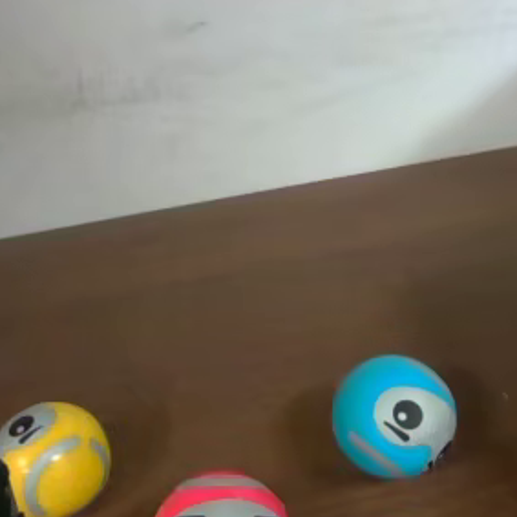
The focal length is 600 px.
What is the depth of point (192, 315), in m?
0.445
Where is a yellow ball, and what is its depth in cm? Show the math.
Position in the image: (50, 443)
Opposite edges: (25, 409), (83, 506)
Apparent span = sqrt((83 - 25)**2 + (506 - 409)**2) = 113 px
Real span ~ 5.5 cm
Distance from the camera = focal length * real span / apparent span = 600 * 5.5 / 113 = 29.2 cm
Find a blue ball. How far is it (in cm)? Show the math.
Position in the image: (395, 408)
Opposite edges: (350, 373), (438, 460)
Apparent span = sqrt((438 - 350)**2 + (460 - 373)**2) = 124 px
Real span ~ 5.6 cm
Distance from the camera = focal length * real span / apparent span = 600 * 5.6 / 124 = 27.1 cm
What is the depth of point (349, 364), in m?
0.373
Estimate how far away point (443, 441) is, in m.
0.267
